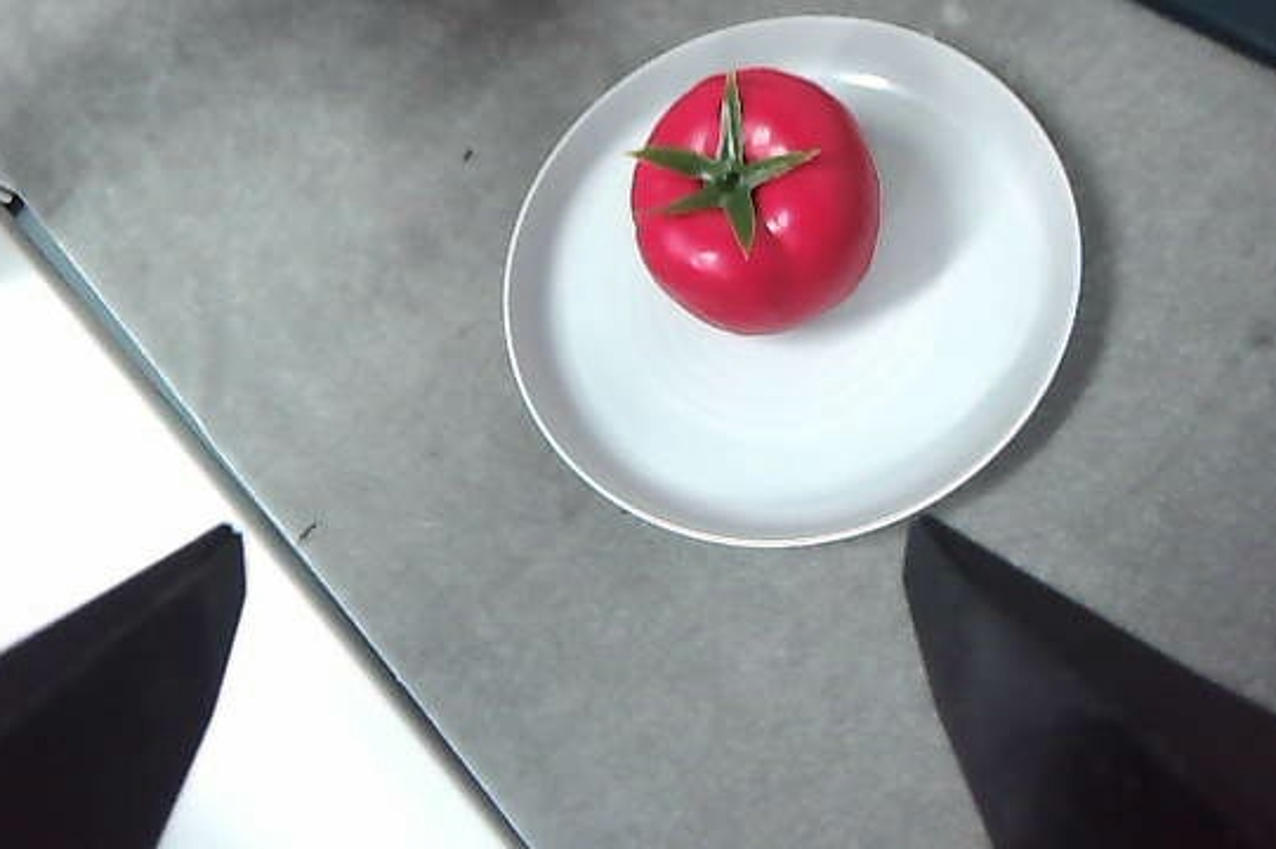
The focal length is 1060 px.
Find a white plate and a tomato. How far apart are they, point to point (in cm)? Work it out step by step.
White plate: at (826, 430), depth ≈ 33.6 cm
Tomato: at (753, 189), depth ≈ 30.3 cm
Gap in the image plane ≈ 7.8 cm
Depth gap = 33.6 - 30.3 = 3.3 cm
Straight-line distance = sqrt(gap in the image plane^2 + depth gap^2) = sqrt(7.8^2 + 3.3^2) = 8.5 cm
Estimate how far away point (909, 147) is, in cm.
35.8
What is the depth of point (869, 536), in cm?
32.2
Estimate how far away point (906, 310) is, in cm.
34.0
